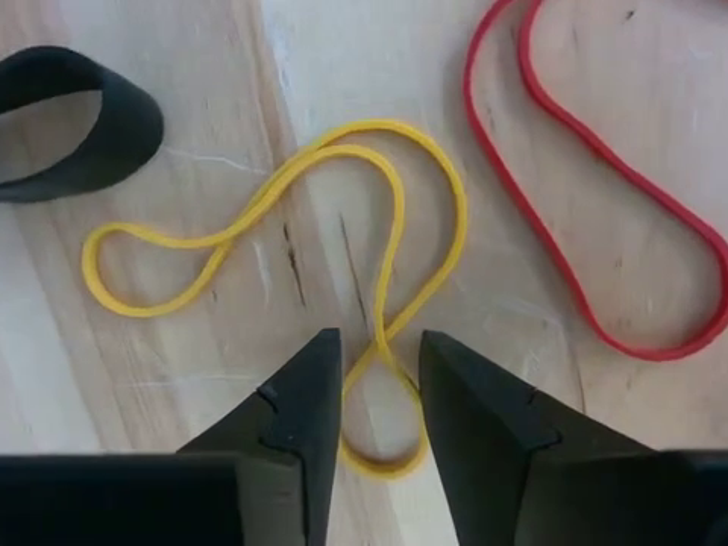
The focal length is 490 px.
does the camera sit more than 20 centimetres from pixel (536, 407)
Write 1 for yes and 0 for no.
0
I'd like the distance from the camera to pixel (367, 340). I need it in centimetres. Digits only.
11.7
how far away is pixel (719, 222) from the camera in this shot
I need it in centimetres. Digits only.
10.6
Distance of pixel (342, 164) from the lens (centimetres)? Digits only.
11.1
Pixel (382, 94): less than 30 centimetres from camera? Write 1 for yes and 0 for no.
1
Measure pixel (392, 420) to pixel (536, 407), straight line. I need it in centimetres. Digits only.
5.3
